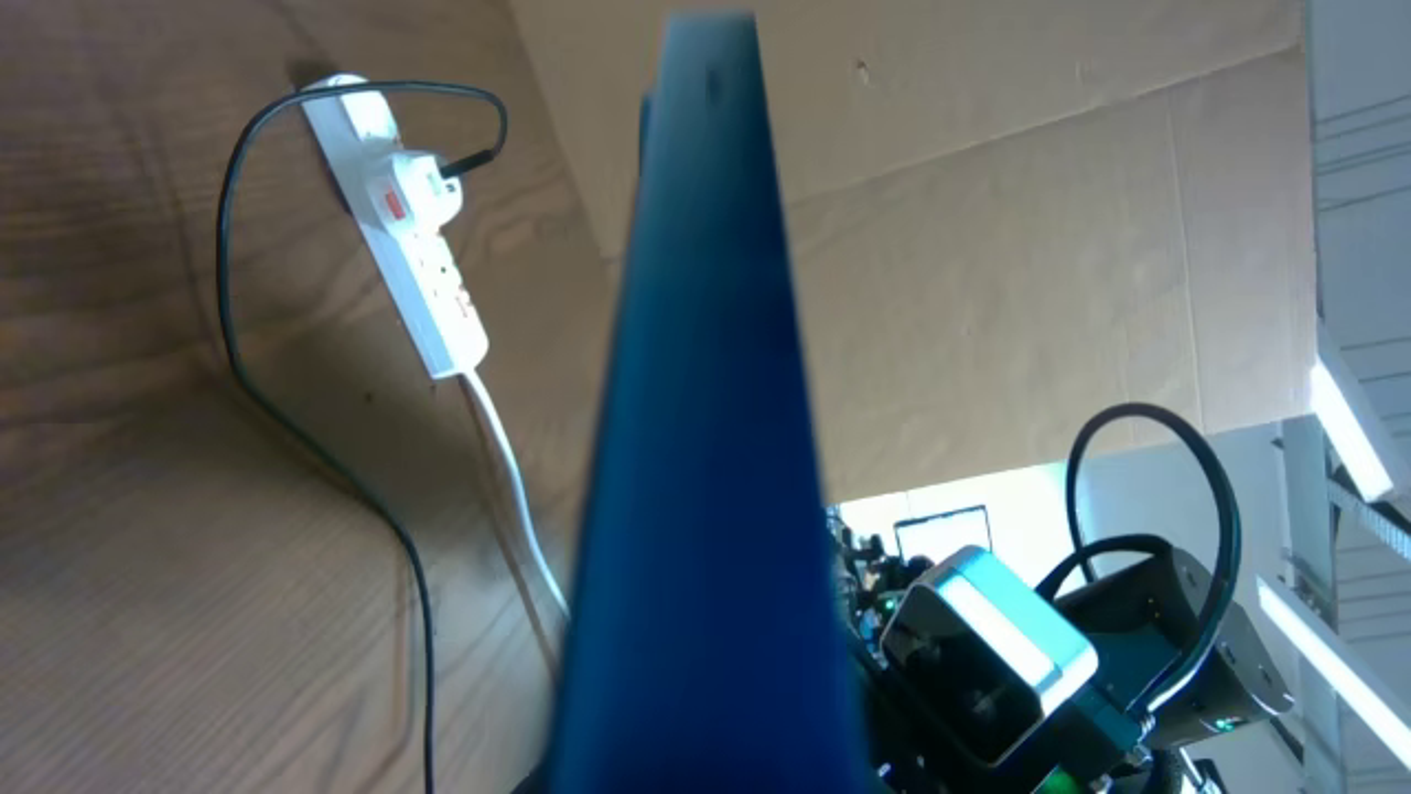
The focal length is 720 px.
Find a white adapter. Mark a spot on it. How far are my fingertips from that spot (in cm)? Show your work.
Where the fingertips would meet: pixel (703, 650), depth ≈ 9.5 cm
White adapter: pixel (404, 199), depth ≈ 44.6 cm
Ahead = object depth - fingertip depth = 44.6 - 9.5 = 35.1 cm
Right of the fingertips ≈ -19.1 cm
Down from the fingertips ≈ -15.7 cm
Total distance = √(ahead² + right² + down²) = √(35.1² + (-19.1)² + (-15.7)²) = 42.9 cm
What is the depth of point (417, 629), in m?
0.441
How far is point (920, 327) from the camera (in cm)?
84.7
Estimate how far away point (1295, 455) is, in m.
3.031
